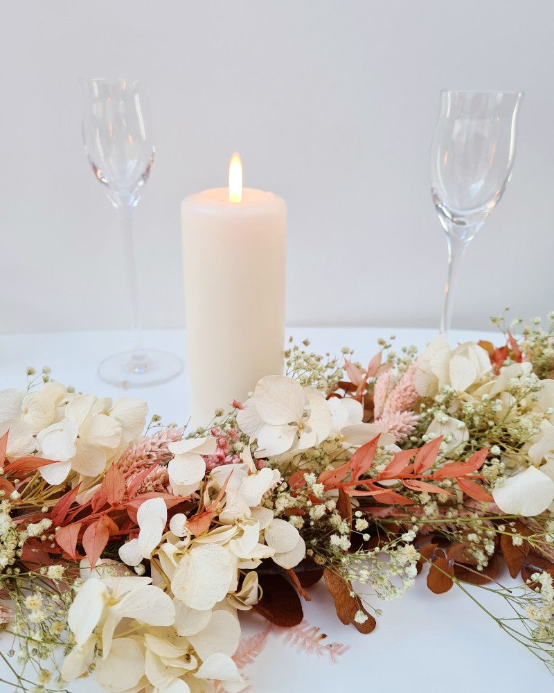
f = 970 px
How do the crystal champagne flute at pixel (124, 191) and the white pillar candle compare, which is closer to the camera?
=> The white pillar candle.
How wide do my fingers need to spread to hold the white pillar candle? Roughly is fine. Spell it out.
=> Six centimetres.
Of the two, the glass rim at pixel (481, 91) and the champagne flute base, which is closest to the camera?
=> The glass rim.
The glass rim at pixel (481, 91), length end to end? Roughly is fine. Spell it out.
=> Five centimetres.
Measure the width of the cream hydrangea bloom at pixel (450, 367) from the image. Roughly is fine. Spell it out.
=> Five centimetres.
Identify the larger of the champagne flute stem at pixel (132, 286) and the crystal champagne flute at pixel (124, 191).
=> The crystal champagne flute.
